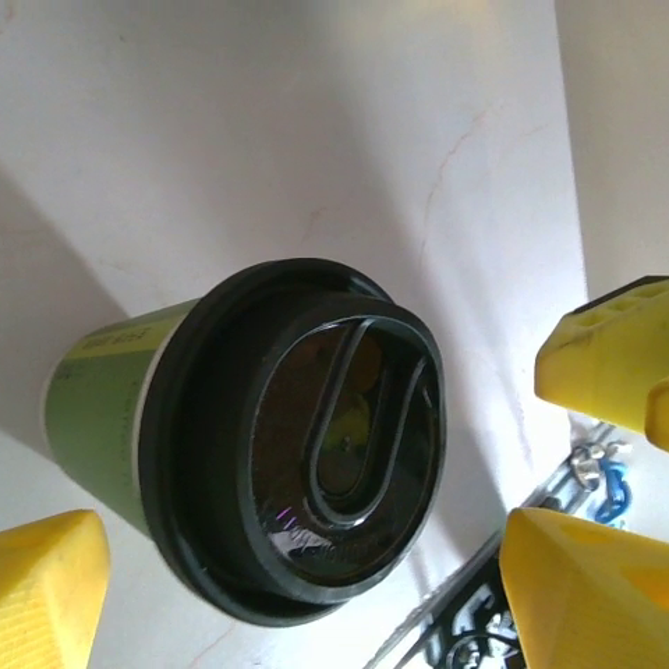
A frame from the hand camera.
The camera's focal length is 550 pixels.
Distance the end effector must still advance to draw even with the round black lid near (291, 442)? 0.026 m
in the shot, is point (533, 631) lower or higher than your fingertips lower
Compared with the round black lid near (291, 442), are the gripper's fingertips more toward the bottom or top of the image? bottom
